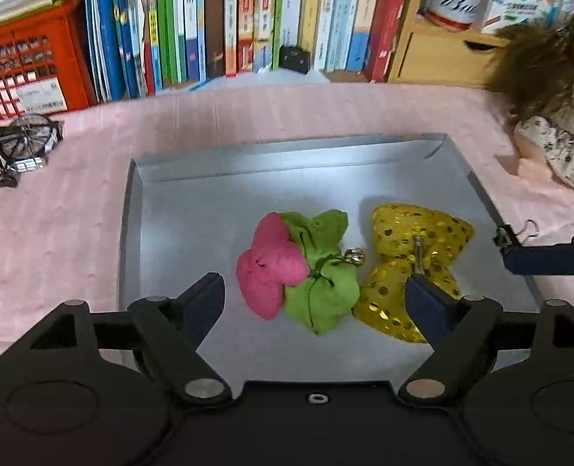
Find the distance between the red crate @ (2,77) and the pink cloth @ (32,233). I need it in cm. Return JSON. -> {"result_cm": 20}
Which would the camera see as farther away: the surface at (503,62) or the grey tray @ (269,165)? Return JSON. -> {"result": "surface at (503,62)"}
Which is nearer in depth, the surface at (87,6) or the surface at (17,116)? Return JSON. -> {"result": "surface at (87,6)"}
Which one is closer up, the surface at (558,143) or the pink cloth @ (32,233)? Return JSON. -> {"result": "pink cloth @ (32,233)"}
